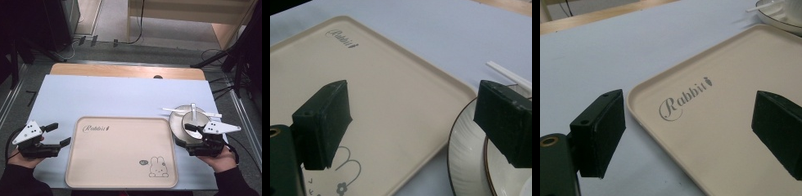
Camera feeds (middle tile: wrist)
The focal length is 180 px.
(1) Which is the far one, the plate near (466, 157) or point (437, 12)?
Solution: Point (437, 12)
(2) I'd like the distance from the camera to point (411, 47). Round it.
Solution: 32 centimetres
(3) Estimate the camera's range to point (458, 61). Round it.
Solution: 27 centimetres
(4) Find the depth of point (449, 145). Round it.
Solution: 16 centimetres
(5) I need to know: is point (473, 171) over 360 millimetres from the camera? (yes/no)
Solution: No
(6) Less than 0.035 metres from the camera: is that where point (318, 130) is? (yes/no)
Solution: No
